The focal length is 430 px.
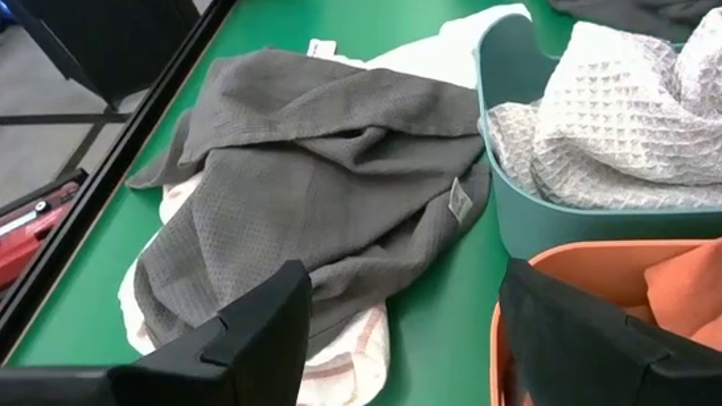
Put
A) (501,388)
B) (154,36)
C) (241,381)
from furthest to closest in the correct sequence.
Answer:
(154,36) > (501,388) > (241,381)

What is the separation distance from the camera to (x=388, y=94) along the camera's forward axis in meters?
0.395

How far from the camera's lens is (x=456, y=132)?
0.378 m

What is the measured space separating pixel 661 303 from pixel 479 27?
38.0 cm

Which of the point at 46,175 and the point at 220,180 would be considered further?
the point at 46,175

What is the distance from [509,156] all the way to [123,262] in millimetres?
355

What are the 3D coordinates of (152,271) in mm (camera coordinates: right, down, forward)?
(-144, 48, 295)

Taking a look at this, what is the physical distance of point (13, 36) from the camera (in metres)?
2.813

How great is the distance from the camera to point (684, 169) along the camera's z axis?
214 mm

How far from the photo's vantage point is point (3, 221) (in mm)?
1130

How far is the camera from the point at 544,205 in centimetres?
21.6

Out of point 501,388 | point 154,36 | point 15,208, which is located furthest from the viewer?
point 154,36

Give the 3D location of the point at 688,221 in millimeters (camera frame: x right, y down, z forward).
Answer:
(155, 9, 199)

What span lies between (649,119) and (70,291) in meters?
0.469

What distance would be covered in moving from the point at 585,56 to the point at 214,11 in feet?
1.822

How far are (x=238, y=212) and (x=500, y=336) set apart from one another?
0.184 metres

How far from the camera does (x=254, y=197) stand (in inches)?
11.92

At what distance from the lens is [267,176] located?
1.054ft

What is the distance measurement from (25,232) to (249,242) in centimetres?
115.5

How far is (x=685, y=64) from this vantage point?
0.695ft

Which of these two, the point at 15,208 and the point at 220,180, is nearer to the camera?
the point at 220,180

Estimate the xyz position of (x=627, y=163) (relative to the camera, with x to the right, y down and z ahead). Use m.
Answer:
(0.142, -0.021, 0.226)

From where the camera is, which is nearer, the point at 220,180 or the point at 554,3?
the point at 220,180
